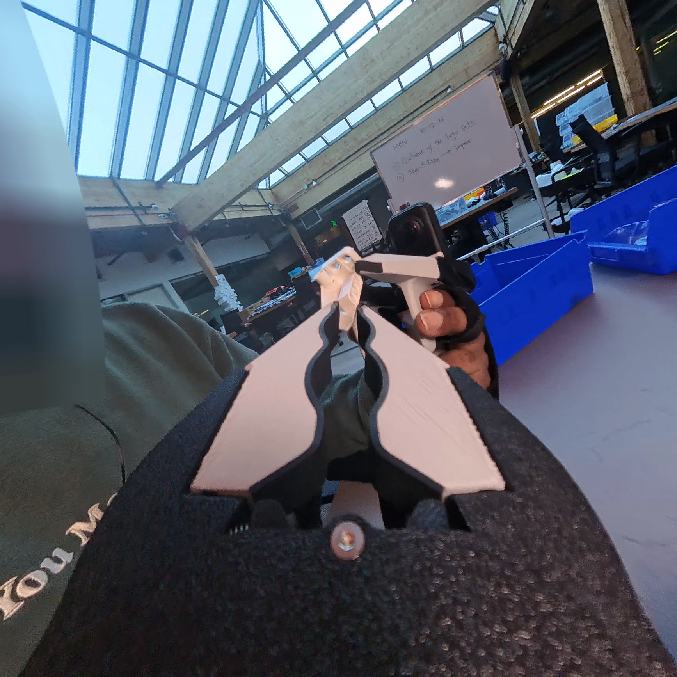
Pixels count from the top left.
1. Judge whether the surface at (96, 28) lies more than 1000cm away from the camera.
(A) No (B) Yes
A
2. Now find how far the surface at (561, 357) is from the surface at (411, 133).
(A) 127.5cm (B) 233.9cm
B
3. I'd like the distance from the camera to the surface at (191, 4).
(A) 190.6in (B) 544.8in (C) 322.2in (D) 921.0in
A
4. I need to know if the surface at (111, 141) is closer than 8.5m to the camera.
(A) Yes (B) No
A
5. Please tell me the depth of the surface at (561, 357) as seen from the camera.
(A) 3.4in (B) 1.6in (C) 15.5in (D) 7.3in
C
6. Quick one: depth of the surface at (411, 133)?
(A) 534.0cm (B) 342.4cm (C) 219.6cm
C
